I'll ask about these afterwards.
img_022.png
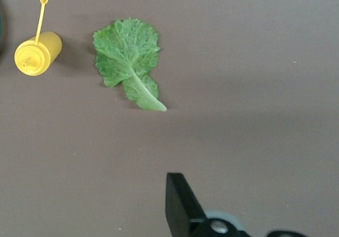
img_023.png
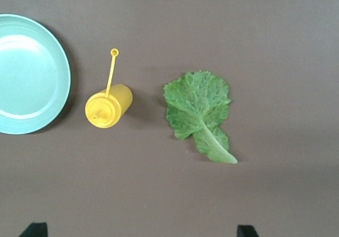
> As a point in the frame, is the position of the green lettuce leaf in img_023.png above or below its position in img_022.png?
below
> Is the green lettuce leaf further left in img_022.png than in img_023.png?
yes
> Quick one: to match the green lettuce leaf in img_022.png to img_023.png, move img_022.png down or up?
down
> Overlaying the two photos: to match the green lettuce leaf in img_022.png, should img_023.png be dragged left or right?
left
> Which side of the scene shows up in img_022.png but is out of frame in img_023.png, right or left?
right
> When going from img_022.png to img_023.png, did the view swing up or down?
up
